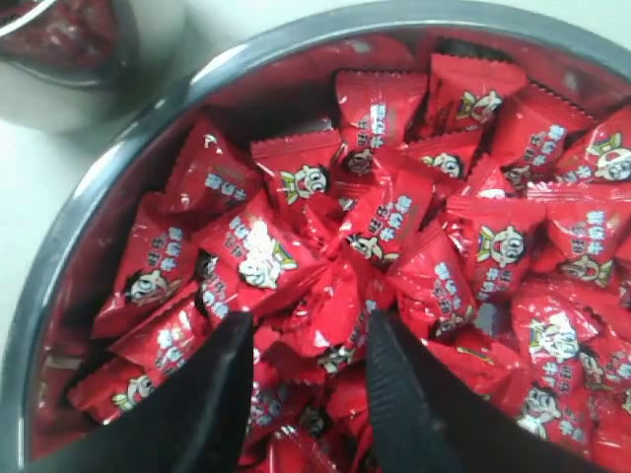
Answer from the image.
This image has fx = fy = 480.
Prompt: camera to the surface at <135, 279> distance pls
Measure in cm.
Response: 14.4

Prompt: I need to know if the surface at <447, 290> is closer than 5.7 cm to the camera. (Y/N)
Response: N.

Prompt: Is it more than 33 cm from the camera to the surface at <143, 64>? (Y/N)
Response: N.

